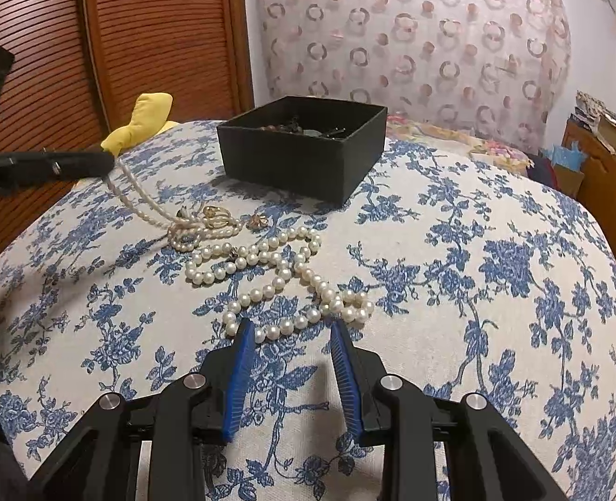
The camera is separated from the spot at pixel [449, 383] by 0.123 m.
Measured from the camera, the spot at pixel [184, 30] is 0.816 m away.
The actual distance between the spot at pixel [235, 29] and the spot at pixel [163, 42] is close to 0.444 m.
